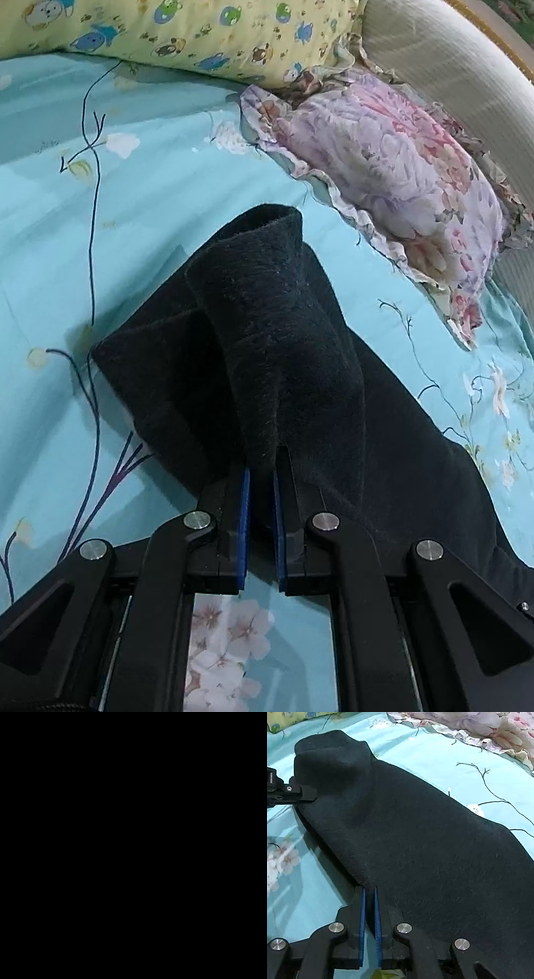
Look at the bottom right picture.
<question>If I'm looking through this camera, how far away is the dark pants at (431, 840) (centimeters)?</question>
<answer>16.4 cm.</answer>
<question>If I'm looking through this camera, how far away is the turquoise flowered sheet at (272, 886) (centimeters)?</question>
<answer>15.9 cm.</answer>
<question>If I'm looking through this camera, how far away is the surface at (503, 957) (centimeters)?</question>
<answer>10.3 cm.</answer>
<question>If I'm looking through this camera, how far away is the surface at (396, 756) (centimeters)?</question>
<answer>29.6 cm.</answer>
